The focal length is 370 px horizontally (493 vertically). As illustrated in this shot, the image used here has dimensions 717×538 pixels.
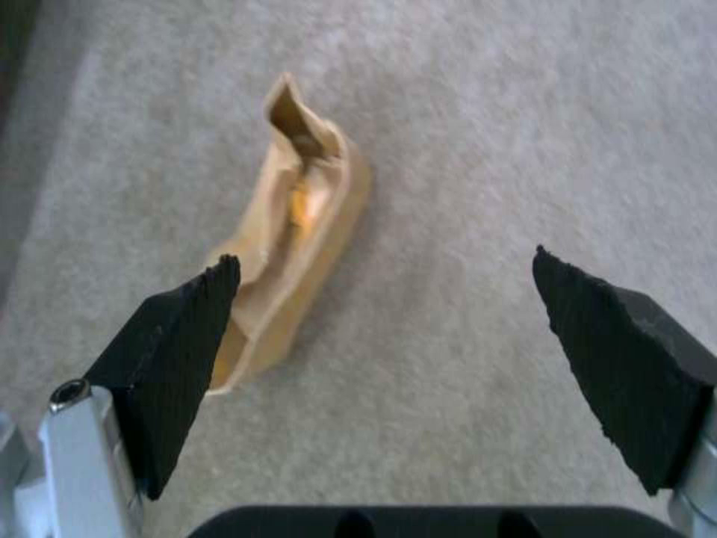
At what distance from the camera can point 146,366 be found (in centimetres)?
7.5

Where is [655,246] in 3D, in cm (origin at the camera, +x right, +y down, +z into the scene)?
(16.0, -0.8, 19.6)

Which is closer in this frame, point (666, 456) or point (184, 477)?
point (666, 456)

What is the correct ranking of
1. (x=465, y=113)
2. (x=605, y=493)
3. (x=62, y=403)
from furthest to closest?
1. (x=465, y=113)
2. (x=605, y=493)
3. (x=62, y=403)

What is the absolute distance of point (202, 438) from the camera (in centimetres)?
30.6

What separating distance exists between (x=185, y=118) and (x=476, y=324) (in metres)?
0.300

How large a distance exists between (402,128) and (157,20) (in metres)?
0.295

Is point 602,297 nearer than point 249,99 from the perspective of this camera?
Yes

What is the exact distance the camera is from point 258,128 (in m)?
0.310

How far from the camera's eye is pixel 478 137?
24.2 cm

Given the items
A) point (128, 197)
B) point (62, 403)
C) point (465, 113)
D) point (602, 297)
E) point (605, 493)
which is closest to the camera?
point (62, 403)

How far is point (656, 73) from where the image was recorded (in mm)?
200

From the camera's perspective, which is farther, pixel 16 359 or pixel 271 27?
pixel 16 359

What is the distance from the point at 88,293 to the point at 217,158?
0.192 m

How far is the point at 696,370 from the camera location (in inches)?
2.84

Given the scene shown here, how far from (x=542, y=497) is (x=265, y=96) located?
30.0 cm

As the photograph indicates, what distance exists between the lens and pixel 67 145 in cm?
42.1

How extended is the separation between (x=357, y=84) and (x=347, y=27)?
0.123ft

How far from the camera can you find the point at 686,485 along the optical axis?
0.074 m

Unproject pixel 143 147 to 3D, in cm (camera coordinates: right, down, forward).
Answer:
(-22.1, -9.1, 36.8)

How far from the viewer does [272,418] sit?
0.929 feet

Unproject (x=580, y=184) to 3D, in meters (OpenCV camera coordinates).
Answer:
(0.130, -0.037, 0.214)

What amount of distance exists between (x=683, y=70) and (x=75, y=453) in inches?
10.93
